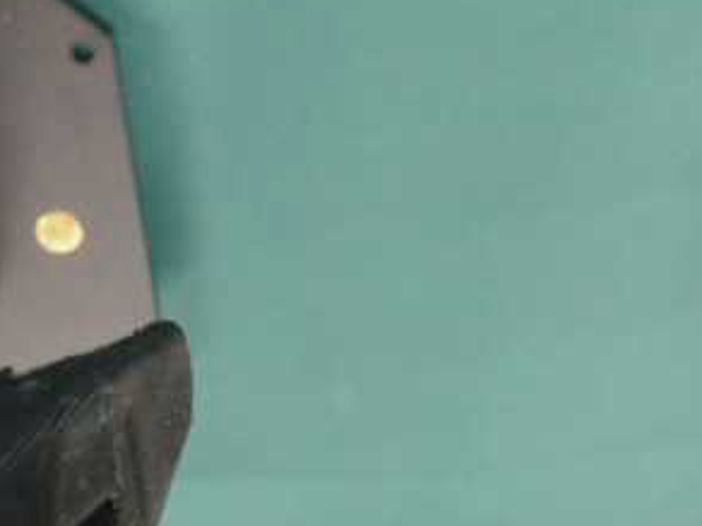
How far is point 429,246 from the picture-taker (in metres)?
0.394

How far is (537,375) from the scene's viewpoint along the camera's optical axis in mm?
414

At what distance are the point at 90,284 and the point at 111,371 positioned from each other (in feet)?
0.811

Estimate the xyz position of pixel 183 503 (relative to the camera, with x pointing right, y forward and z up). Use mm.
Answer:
(-47, 429, -67)

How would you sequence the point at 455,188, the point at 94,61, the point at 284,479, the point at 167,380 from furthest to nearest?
the point at 284,479
the point at 455,188
the point at 94,61
the point at 167,380

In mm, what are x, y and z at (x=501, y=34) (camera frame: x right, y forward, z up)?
(36, 368, 55)

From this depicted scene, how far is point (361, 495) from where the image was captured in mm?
430

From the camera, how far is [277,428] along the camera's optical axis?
41.9 cm

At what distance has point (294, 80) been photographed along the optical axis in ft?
1.221

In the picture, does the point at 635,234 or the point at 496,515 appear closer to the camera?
the point at 635,234

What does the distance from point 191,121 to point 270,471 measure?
106 mm

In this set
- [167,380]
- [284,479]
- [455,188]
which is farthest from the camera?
[284,479]

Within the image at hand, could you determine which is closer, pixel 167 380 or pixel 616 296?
pixel 167 380

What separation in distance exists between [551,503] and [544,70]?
131 millimetres

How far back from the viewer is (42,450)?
0.127 m

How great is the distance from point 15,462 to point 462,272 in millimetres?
281

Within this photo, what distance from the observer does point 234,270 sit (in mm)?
396

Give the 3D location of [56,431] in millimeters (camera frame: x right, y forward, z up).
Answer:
(-25, 131, -14)

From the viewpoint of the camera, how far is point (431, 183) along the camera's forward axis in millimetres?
386

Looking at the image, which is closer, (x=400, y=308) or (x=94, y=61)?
(x=94, y=61)

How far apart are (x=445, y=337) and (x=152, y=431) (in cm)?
25.7

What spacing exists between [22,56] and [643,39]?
0.147 m

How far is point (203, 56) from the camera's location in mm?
368
